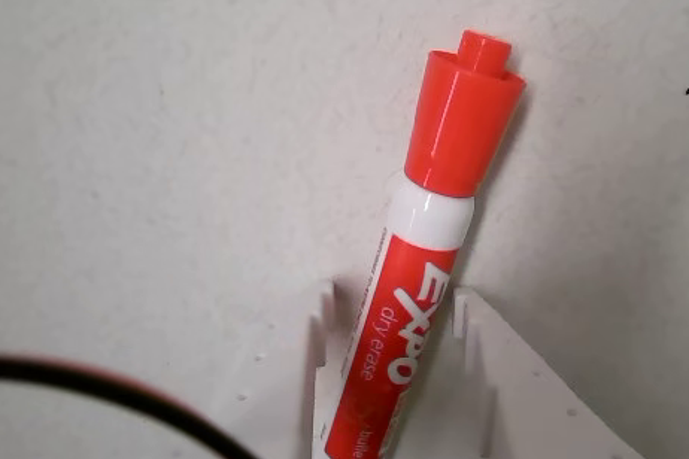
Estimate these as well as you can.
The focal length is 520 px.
**The cap seen at (464, 127) width? [m]**
About 0.019 metres.

**Length of the cap seen at (464, 127)? [m]**
About 0.033 metres.

**How far off is the cap seen at (464, 127) from whoever took this picture? [m]**
About 0.104 metres.

